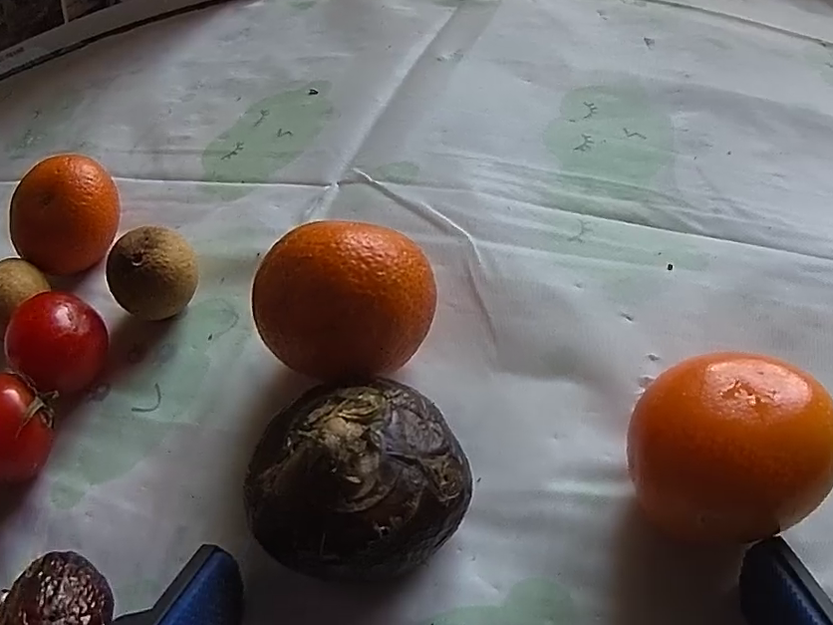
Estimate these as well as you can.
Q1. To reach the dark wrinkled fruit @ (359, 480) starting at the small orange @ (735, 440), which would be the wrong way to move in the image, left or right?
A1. Right.

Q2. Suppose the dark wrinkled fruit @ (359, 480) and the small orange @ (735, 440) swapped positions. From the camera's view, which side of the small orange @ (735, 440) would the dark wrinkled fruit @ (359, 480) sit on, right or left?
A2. Right.

